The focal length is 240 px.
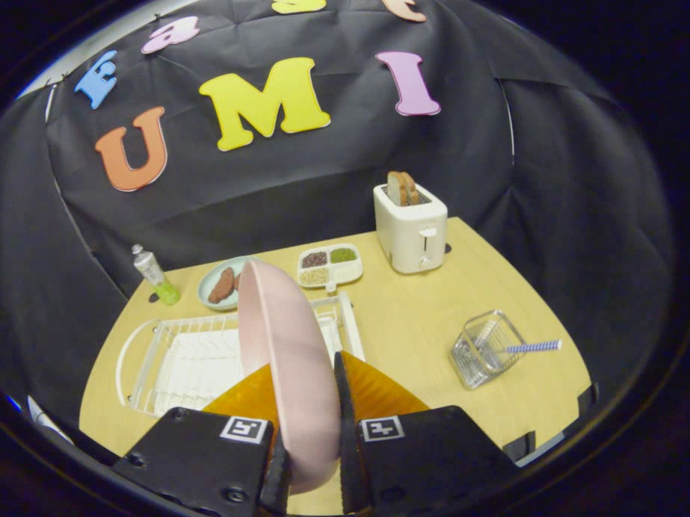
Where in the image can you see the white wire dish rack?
(184, 358)

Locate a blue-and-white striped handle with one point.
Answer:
(531, 347)

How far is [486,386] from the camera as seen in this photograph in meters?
0.29

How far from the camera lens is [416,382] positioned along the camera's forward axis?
0.33 m

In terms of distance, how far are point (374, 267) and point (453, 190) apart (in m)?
0.51

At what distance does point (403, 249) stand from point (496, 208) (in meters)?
0.70

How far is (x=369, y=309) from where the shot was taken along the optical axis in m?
0.49

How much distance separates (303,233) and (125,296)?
0.86 m

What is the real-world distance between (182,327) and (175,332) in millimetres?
24

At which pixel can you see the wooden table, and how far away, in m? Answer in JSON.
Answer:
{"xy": [423, 321], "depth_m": 0.436}

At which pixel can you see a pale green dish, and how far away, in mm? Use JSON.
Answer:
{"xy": [210, 282], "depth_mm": 613}

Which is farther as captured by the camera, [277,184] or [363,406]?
[277,184]

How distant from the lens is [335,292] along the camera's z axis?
1.804ft

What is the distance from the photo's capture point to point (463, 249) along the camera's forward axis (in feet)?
1.98

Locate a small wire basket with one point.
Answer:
(485, 348)

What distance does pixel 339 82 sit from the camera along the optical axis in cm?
52.6

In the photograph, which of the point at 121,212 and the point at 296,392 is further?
the point at 121,212

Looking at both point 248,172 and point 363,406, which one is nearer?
point 363,406

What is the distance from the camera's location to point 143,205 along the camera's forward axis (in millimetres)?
597

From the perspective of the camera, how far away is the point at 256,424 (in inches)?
2.24

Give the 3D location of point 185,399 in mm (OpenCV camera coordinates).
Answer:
(-290, 310, 300)

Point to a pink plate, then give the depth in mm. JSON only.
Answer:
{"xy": [285, 358], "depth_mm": 88}

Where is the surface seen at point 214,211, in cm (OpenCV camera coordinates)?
(-42.4, -17.9, 69.3)
